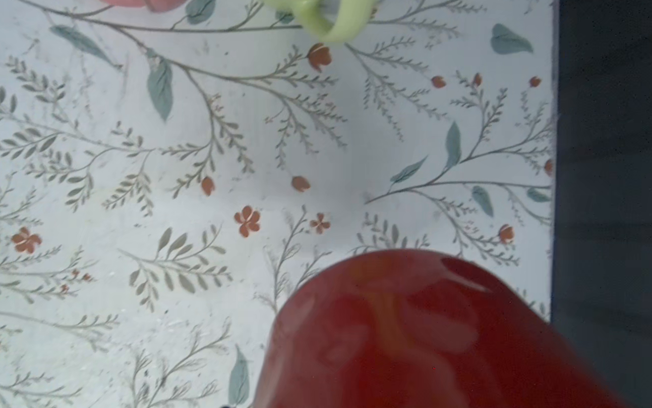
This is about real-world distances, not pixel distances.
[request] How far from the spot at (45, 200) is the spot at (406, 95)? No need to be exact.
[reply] About 23 centimetres.
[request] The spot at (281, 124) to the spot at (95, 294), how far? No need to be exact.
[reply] Best guess: 15 centimetres.
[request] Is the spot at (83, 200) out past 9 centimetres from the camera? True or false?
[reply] true
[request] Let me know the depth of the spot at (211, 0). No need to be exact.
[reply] I'd estimate 20 centimetres.
